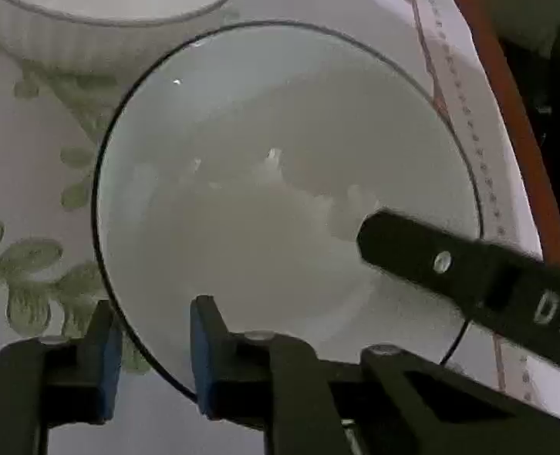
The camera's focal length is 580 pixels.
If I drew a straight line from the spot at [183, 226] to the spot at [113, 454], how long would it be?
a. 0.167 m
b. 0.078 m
b.
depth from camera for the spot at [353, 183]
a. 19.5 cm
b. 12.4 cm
a.
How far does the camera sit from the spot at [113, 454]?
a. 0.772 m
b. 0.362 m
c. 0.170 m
c.
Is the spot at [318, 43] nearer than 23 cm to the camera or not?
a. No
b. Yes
b.
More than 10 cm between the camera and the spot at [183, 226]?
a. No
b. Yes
b.
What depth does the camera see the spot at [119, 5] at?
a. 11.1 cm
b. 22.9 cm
b.
